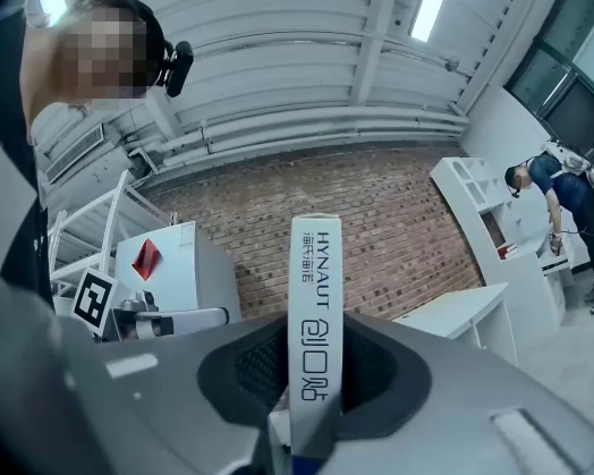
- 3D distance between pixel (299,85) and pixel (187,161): 4.5 ft
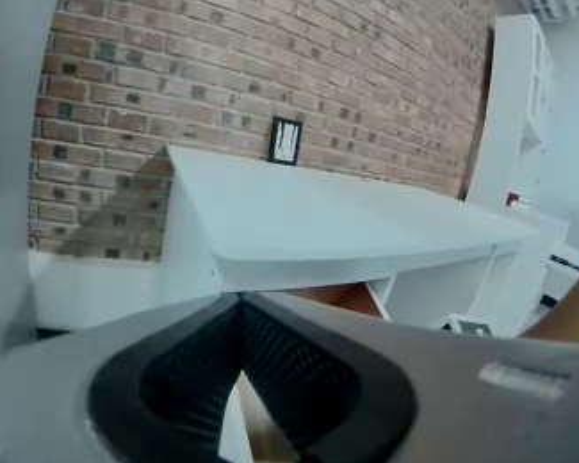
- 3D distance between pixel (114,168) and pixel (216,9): 1.8 ft
